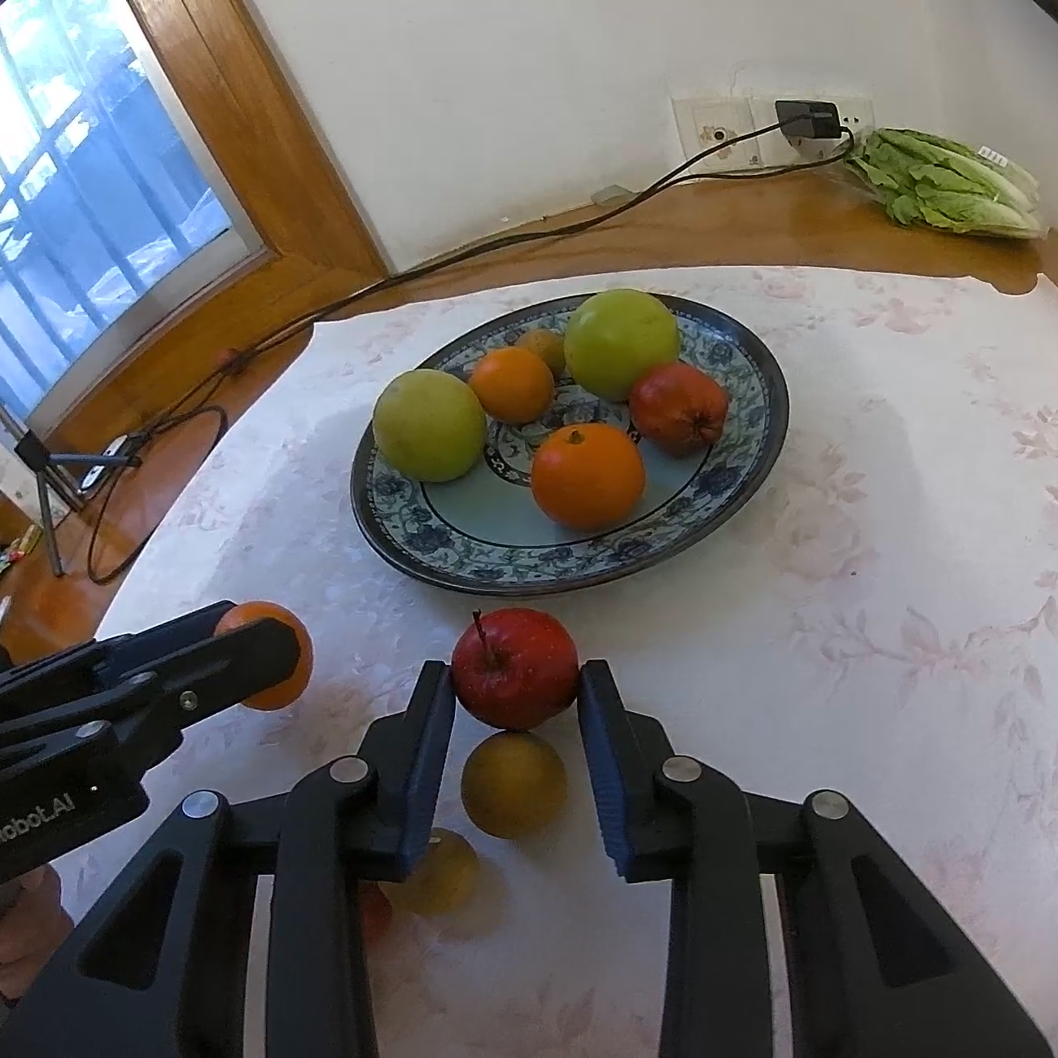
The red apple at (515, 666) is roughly 1 inch across.
